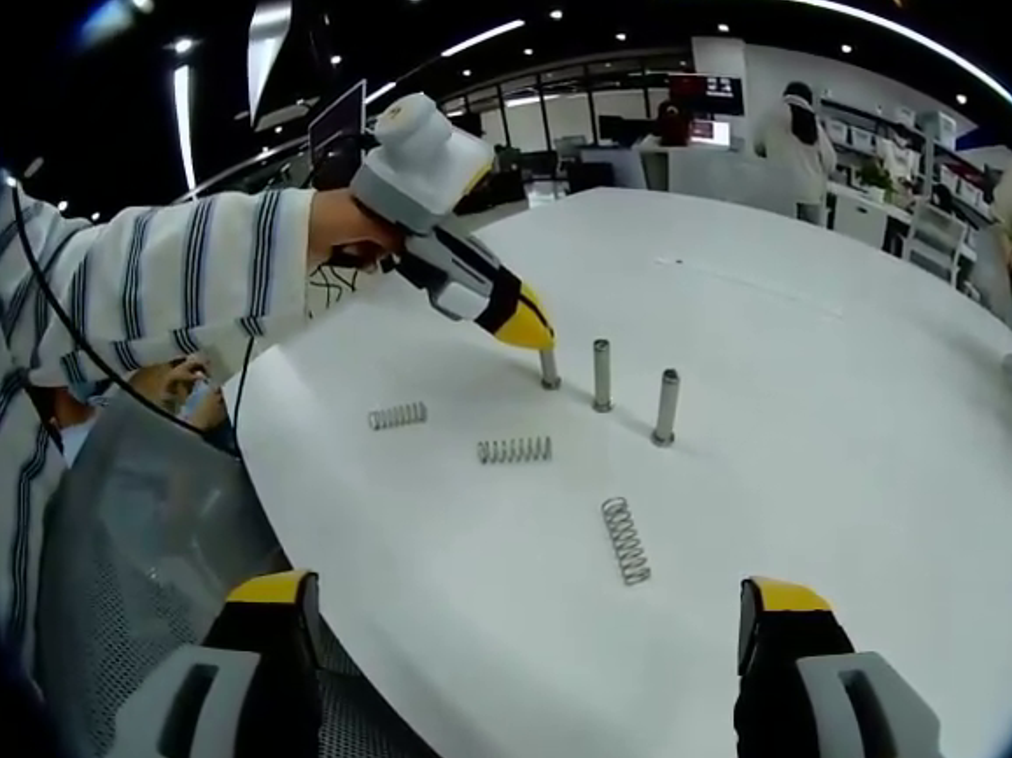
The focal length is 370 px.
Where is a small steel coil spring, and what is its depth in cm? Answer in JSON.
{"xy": [529, 449], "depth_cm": 26.8}
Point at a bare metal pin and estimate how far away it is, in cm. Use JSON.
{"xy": [669, 391], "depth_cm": 21.9}
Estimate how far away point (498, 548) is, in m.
0.215
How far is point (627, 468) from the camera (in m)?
0.243
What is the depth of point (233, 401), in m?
0.419
